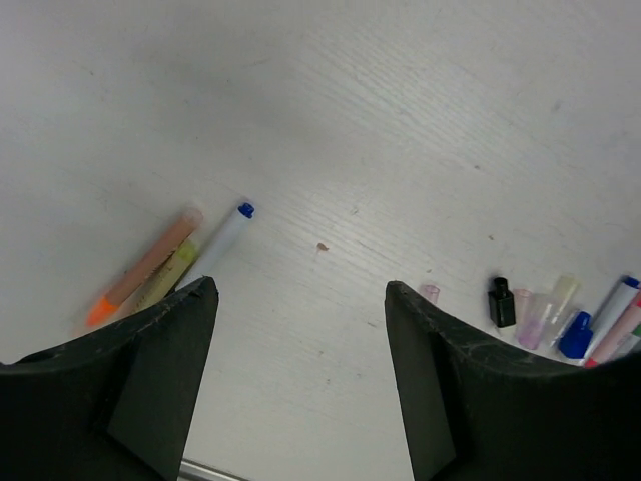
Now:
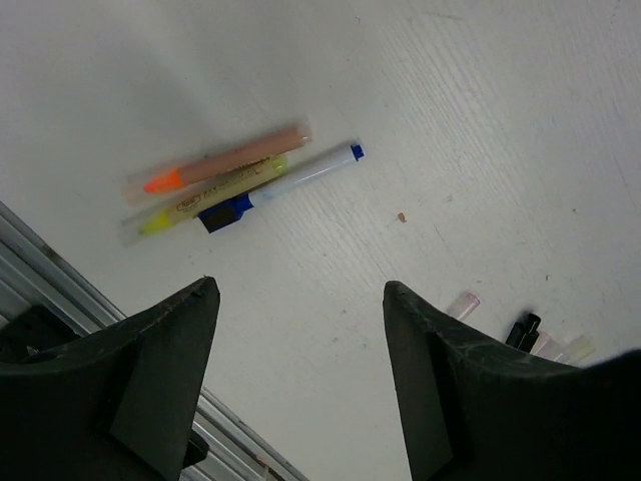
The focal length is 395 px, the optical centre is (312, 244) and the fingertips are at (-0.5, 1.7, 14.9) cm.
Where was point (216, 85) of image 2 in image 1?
[101, 210]
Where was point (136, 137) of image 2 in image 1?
[60, 283]
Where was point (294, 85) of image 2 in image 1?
[164, 180]
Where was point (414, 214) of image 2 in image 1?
[331, 239]
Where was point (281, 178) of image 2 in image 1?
[196, 262]
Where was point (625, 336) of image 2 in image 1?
[603, 259]
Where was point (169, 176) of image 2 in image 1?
[101, 304]
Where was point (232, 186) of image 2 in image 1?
[157, 289]
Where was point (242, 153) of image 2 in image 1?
[151, 256]
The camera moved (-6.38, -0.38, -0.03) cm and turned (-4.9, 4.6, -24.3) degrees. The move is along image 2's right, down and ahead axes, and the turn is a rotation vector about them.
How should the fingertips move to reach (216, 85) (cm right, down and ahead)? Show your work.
In image 1: (101, 210)
Lens distortion: small
Without the rotation = (101, 210) rotated by (4.9, -4.6, 24.3) degrees = (97, 77)
Disparity in x = 97 - 216 = -119 px
Pixels from centre = 97 - 312 = -215 px
Depth = (focal length * move right - pixels from centre * move ahead) / disparity = (395 * (-6.38) - (-215) * (-0.03)) / (-119) = (-2520.1 - 6.45) / (-119) = -2526.55 / (-119) = 21.2 cm
Right of the camera = (x - centre x) * depth / focal length = (216 - 312) * 21.2 / 395 = -5.2 cm
Down from the camera = (y - centre y) * depth / focal length = (85 - 244) * 21.2 / 395 = -8.5 cm
From the fingertips = (right, down, depth) - fingertips = (-5.2, -8.5, 21.2) - (-0.5, 1.7, 14.9) = (-4.7, -10.2, 6.3) cm
Is that point where the fingertips would close? no
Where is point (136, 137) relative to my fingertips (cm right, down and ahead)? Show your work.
In image 1: (60, 283)
Lens distortion: small
Without the rotation = (60, 283) rotated by (4.9, -4.6, 24.3) degrees = (26, 131)
Disparity in x = 26 - 136 = -110 px
Pixels from centre = 26 - 312 = -286 px
Depth = (focal length * move right - pixels from centre * move ahead) / disparity = (395 * (-6.38) - (-286) * (-0.03)) / (-110) = (-2520.1 - 8.58) / (-110) = -2528.68 / (-110) = 23.0 cm
Right of the camera ~ -10.4 cm
Down from the camera ~ -6.3 cm
From the fingertips = (right, down, depth) - fingertips = (-10.4, -6.3, 23.0) - (-0.5, 1.7, 14.9) = (-9.9, -8.0, 8.1) cm
Is that point where the fingertips would close? no
